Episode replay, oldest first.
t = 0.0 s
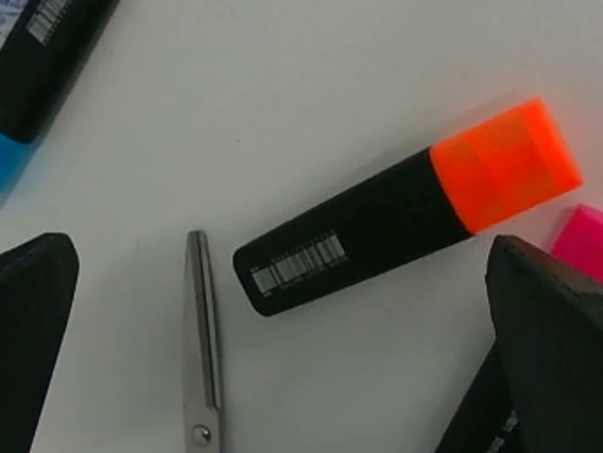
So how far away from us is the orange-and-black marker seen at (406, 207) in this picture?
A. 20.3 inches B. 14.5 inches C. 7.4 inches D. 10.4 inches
C
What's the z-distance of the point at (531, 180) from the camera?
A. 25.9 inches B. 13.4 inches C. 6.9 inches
C
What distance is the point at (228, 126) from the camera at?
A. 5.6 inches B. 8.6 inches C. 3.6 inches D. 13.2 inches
B
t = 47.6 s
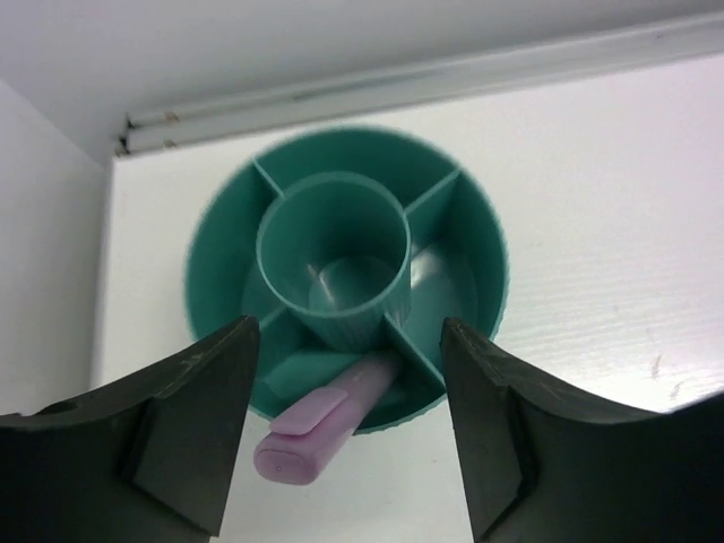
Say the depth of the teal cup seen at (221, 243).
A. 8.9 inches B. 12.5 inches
A
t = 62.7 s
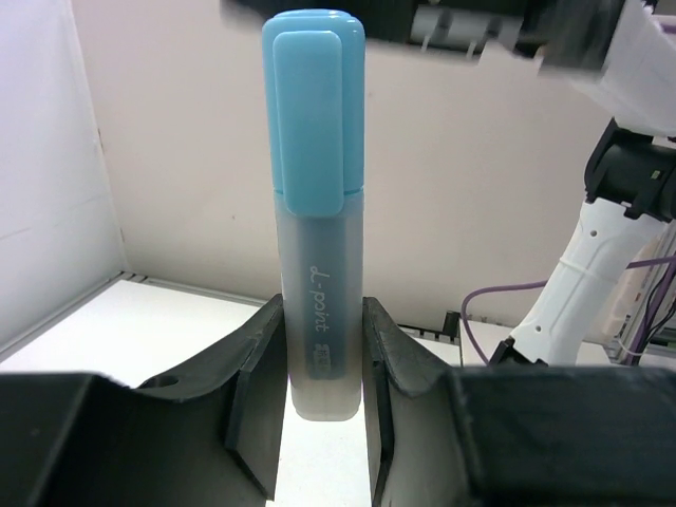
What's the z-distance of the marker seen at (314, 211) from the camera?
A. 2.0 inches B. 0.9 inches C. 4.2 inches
C
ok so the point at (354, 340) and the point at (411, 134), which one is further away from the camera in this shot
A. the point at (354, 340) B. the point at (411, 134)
B
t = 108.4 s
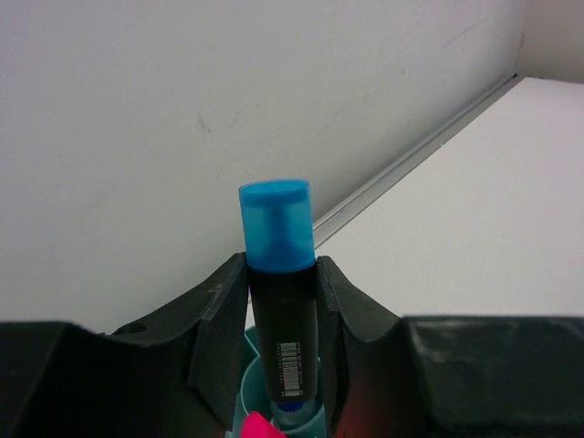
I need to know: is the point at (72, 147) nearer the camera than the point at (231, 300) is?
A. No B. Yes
A
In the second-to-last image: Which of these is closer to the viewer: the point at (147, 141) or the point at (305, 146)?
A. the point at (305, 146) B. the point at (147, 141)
A
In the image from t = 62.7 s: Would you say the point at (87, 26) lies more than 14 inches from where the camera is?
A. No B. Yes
B
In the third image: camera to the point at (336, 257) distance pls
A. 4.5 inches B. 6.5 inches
A
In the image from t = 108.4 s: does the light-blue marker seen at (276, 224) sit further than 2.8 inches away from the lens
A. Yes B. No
A
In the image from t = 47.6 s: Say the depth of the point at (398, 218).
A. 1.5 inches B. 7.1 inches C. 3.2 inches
B
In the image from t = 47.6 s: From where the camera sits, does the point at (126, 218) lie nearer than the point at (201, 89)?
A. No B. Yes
B
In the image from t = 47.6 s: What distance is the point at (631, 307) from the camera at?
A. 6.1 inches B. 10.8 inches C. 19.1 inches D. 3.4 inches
B
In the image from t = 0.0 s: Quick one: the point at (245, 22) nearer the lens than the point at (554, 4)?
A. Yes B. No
B
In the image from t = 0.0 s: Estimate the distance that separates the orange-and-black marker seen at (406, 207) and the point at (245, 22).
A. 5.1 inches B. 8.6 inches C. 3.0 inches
C
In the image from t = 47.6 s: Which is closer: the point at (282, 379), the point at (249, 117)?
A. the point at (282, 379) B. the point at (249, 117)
A
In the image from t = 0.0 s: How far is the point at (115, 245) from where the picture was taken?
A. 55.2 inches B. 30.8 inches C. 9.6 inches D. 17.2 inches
C
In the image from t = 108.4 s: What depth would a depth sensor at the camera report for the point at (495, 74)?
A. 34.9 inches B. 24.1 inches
A
